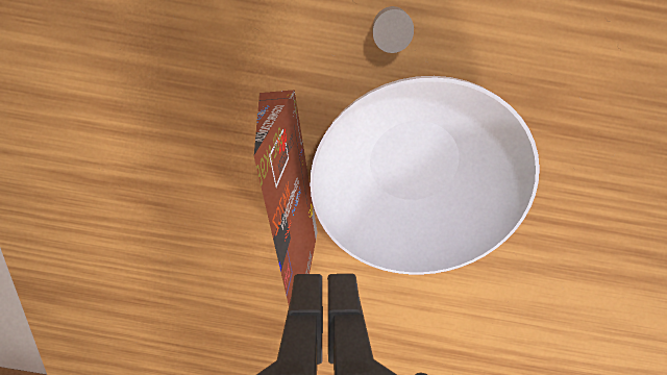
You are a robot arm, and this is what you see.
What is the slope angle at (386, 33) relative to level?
about 0°
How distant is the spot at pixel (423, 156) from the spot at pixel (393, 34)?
about 0.095 metres
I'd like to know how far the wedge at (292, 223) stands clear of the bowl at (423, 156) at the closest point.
about 0.009 metres
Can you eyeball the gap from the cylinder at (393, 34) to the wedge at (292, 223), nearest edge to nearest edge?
about 0.065 metres
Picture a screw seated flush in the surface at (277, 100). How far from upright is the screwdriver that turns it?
about 90°
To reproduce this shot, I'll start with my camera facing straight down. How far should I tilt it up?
about 30°
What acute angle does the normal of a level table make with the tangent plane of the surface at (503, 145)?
about 46°
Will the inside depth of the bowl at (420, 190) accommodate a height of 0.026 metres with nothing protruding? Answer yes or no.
yes
